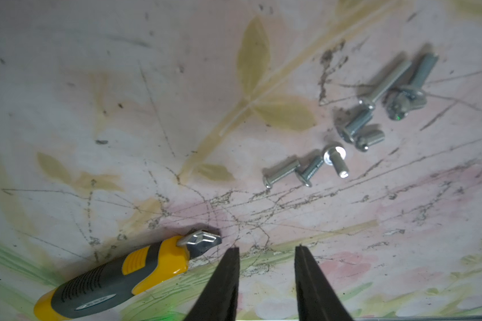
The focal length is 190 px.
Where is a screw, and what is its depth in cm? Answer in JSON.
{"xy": [289, 169], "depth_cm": 10.7}
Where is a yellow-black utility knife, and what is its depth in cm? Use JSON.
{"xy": [106, 286], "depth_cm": 13.1}
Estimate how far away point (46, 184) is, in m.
0.105
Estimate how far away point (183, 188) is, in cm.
11.2
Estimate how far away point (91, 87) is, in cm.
7.8
